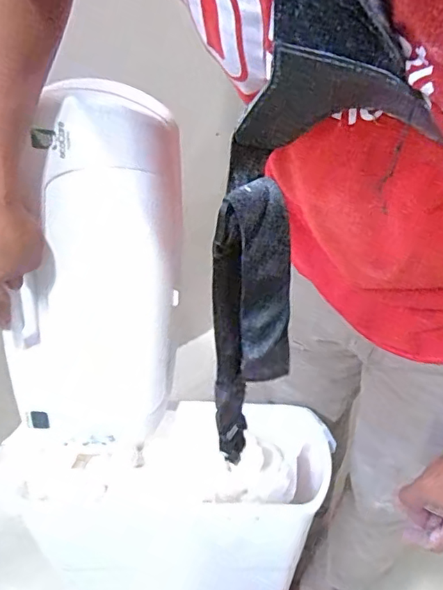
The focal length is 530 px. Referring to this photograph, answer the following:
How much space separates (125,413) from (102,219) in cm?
24.2

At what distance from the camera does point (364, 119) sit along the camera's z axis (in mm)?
274

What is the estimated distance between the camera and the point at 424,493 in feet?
1.614

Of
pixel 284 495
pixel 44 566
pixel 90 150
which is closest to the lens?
pixel 90 150

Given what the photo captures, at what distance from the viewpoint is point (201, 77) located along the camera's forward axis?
0.972m

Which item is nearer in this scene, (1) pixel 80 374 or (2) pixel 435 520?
(2) pixel 435 520

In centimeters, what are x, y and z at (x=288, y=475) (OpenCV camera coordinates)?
(9.2, 24.4, 72.7)

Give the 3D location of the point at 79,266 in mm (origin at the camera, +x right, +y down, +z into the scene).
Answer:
(-139, -29, 534)

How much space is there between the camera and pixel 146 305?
57.2cm

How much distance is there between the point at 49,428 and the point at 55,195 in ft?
0.947

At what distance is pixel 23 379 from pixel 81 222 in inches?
8.14

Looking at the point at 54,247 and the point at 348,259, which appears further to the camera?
the point at 54,247

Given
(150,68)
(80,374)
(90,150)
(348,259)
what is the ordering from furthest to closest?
(150,68), (80,374), (90,150), (348,259)

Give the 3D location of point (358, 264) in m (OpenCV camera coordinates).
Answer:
(0.106, -0.024, 0.399)

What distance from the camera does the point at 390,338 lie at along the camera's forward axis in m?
0.519

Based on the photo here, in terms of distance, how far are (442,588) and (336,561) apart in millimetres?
338

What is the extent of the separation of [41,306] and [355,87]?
415mm

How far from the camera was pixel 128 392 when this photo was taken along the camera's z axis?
0.623 meters

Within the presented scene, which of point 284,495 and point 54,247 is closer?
point 54,247

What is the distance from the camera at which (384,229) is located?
347 mm

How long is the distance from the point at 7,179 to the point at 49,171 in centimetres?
5.7

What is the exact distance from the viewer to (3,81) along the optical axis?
41.3cm

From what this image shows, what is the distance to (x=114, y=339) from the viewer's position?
590 mm
